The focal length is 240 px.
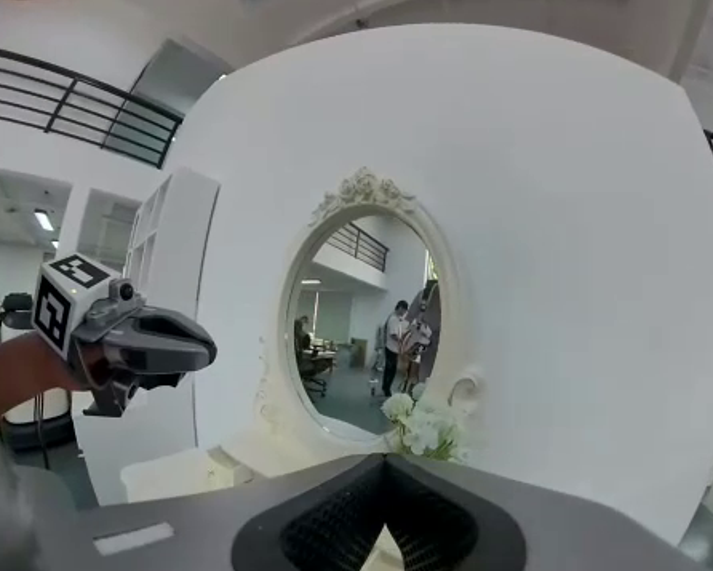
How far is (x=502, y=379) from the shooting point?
13.78 inches

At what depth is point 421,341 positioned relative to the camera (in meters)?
0.46

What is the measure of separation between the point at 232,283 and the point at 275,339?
358 millimetres

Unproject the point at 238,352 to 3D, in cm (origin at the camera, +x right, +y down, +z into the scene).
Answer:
(-41.5, 22.2, 78.9)

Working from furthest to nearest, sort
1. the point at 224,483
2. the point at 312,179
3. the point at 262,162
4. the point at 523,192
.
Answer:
the point at 262,162
the point at 312,179
the point at 224,483
the point at 523,192

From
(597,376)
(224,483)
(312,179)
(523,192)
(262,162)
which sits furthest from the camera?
(262,162)

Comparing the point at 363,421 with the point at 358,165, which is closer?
the point at 363,421

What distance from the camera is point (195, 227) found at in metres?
1.12

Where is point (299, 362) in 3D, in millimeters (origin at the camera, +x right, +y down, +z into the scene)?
(-165, 215, 660)

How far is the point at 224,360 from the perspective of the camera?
2.789ft

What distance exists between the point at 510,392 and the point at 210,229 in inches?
53.17

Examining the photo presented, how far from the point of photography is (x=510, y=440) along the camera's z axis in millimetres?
315

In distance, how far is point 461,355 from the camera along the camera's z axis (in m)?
0.39

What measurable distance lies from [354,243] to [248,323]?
17.75 inches

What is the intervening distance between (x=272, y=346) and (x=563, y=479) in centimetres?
76.0

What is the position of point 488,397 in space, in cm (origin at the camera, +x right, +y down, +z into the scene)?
(23.2, 19.3, 35.5)

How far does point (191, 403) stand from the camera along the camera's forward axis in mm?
1044

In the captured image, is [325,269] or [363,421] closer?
[363,421]

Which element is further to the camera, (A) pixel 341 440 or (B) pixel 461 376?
(A) pixel 341 440

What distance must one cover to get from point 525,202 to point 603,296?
0.22 m

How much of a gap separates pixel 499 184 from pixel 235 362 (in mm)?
930

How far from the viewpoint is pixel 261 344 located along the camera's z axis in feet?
2.31

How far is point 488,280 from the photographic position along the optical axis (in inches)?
15.72
